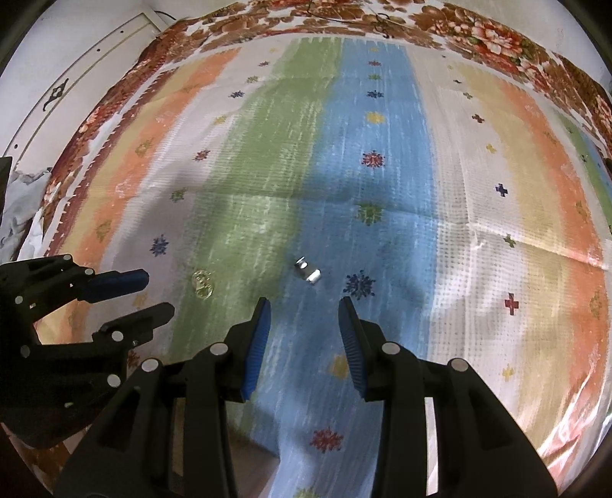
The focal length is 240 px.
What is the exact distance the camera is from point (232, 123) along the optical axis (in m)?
0.25

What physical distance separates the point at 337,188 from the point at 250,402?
18.5 cm

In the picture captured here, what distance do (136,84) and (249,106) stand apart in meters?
0.53

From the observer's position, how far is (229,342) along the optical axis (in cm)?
8.4

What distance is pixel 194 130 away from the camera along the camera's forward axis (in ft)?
0.85

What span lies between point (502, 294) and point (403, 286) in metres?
0.10

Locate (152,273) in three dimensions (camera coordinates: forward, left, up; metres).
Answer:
(0.191, 0.147, -0.024)

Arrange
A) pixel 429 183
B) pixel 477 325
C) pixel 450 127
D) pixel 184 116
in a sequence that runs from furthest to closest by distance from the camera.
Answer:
pixel 184 116 → pixel 450 127 → pixel 429 183 → pixel 477 325

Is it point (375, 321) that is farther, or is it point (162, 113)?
point (162, 113)

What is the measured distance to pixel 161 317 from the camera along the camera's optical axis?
0.12m

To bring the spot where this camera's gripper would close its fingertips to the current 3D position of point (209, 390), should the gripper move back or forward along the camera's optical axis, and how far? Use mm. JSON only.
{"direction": "back", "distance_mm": 72}

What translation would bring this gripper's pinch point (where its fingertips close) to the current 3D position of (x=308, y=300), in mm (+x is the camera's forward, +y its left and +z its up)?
(37, -1, -1)

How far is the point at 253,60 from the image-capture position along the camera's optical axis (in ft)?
1.06

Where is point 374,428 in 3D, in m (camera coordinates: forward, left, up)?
(0.121, -0.047, -0.123)

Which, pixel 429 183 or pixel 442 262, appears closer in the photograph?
pixel 442 262

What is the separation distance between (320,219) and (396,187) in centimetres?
7.3

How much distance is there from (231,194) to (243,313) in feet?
0.36

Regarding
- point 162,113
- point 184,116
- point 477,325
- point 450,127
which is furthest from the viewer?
point 162,113

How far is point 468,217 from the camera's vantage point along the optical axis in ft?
0.55

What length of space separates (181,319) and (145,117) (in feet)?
1.28

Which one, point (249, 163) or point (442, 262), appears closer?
point (442, 262)

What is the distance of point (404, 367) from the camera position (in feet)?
0.22

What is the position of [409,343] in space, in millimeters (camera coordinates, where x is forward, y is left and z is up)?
(143, -72, -66)

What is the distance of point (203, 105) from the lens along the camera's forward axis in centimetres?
28.1

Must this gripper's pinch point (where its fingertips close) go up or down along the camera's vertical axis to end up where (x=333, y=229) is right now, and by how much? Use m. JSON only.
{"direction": "up", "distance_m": 0.051}

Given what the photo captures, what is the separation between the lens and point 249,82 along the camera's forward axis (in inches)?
11.29

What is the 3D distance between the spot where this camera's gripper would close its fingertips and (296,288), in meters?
0.04
